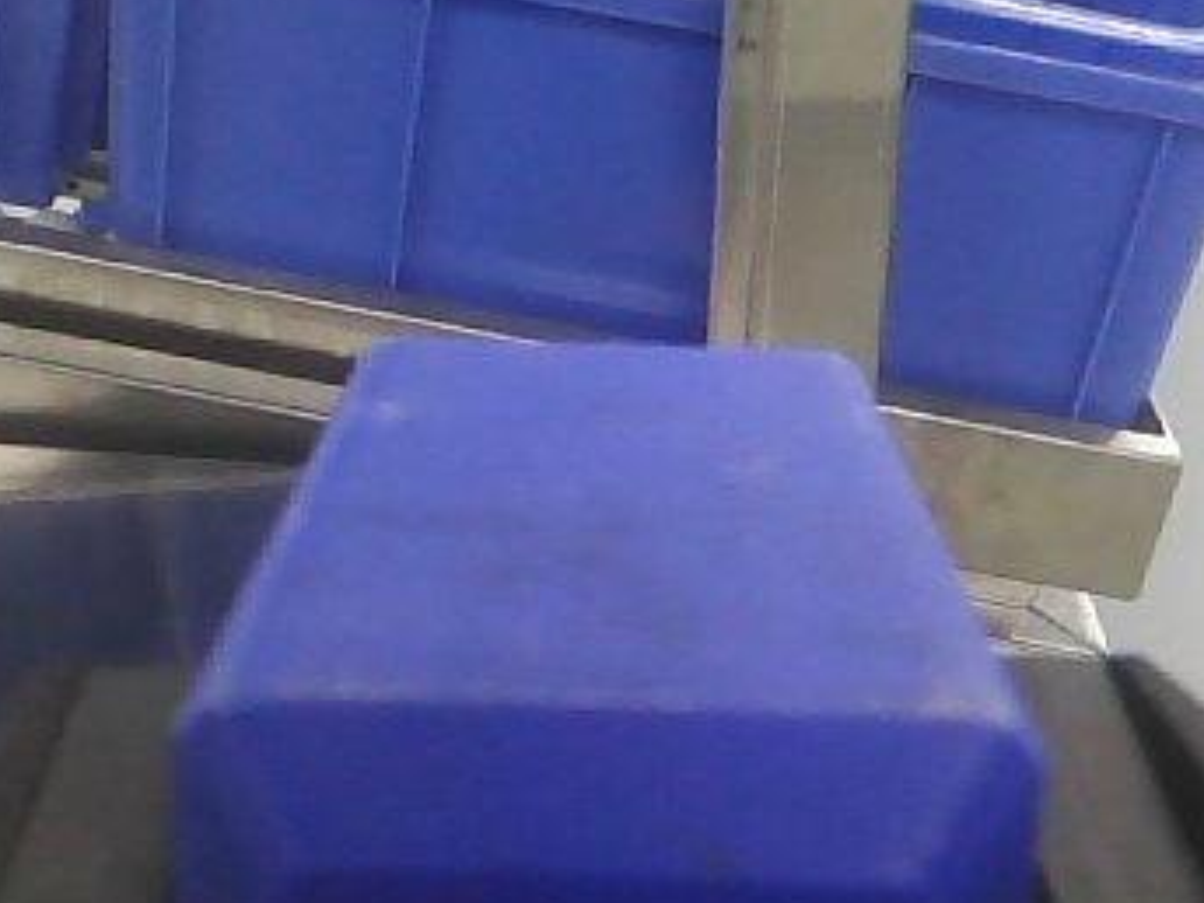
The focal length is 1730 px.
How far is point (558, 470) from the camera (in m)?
0.098
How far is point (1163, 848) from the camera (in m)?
0.089
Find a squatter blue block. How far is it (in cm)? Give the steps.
Location: (607, 740)
Edges: (180, 773), (1041, 773)
Span in pixels = 1041 - 180 = 861 px
Actual span ≈ 3.9 cm
Distance from the camera = focal length × actual span / span in pixels = 1730 × 3.9 / 861 = 7.8 cm
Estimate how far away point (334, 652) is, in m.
0.081
